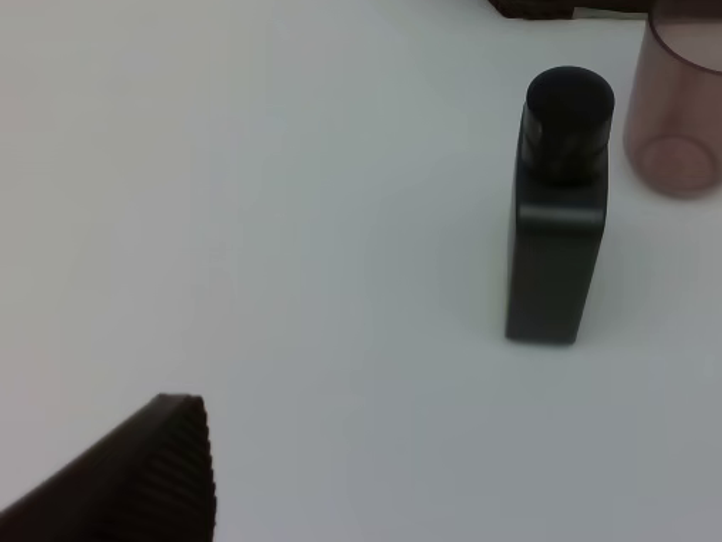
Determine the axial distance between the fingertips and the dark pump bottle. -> 18.4 centimetres
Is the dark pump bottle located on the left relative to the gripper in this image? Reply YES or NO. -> NO
